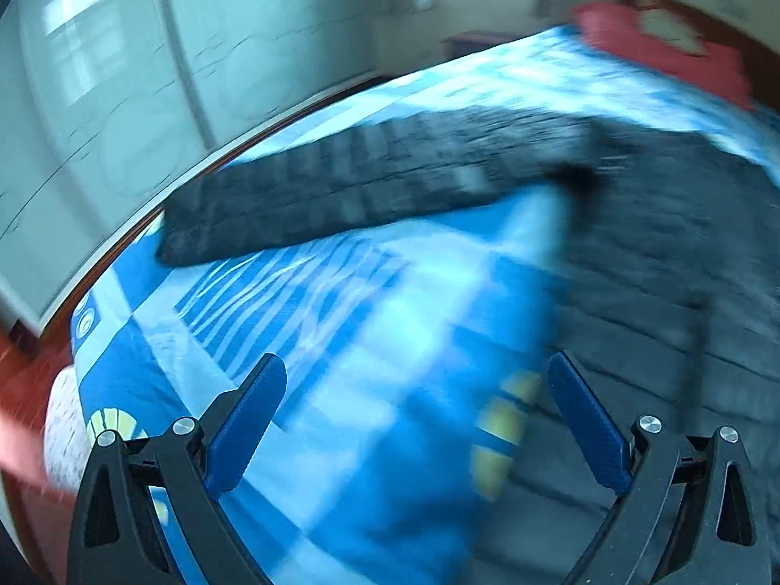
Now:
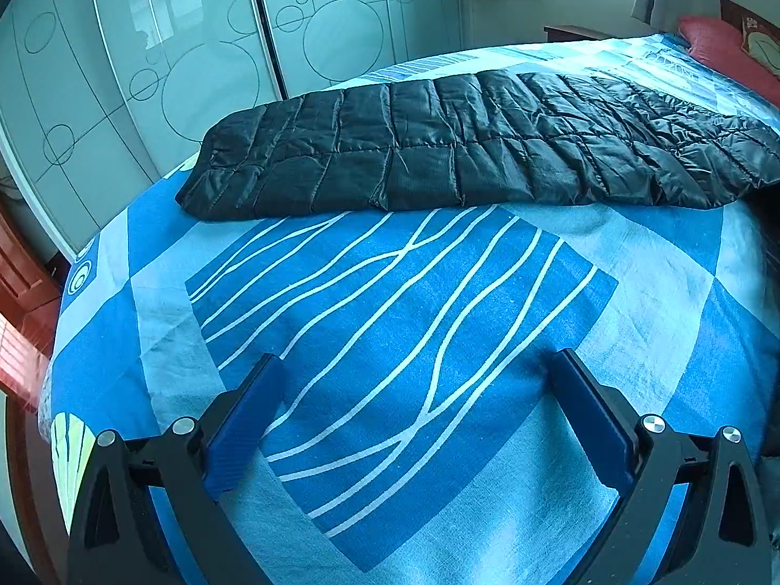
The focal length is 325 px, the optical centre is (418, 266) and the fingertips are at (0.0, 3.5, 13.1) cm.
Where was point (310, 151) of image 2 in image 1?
[239, 212]
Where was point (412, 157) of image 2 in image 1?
[298, 209]
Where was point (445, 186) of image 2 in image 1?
[316, 226]
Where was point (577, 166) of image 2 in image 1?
[398, 196]
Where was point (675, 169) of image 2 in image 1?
[475, 179]
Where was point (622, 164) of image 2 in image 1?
[432, 186]
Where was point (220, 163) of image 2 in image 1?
[180, 227]
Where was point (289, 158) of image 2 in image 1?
[226, 219]
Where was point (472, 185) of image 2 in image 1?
[332, 222]
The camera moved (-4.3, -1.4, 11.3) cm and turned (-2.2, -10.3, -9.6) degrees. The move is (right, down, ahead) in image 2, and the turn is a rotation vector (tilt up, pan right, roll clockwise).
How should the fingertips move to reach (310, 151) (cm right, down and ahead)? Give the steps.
Same point in image 1: (239, 212)
Lens distortion: too large to triangulate
Depth ~ 19.3 cm
Right of the camera ~ -7.0 cm
Down from the camera ~ -7.5 cm
From the fingertips = (right, down, depth) - fingertips = (-7.0, -7.5, 19.3) - (0.0, 3.5, 13.1) = (-7.0, -11.0, 6.2) cm
Would closing now pinch that exact spot? no
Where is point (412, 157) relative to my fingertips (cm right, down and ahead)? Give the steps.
Same point in image 1: (298, 209)
Lens distortion: too large to triangulate
Depth ~ 17.5 cm
Right of the camera ~ -0.3 cm
Down from the camera ~ -6.1 cm
From the fingertips = (right, down, depth) - fingertips = (-0.3, -6.1, 17.5) - (0.0, 3.5, 13.1) = (-0.3, -9.6, 4.4) cm
Would closing now pinch that exact spot? no
